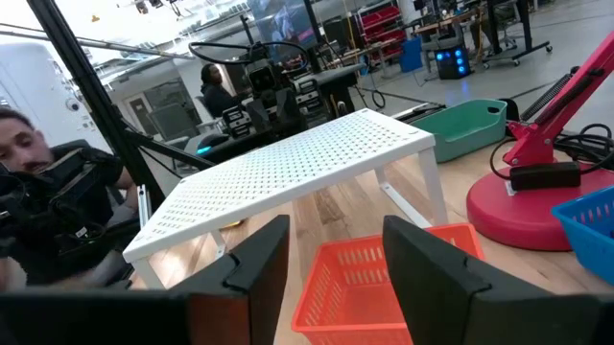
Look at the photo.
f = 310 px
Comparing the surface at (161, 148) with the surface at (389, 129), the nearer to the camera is the surface at (389, 129).
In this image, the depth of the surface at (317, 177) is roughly 299 mm.
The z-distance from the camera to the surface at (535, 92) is 3113 mm.
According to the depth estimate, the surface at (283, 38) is 1287 mm from the camera.
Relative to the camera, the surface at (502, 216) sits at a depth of 325 mm.
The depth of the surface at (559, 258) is 284 mm.
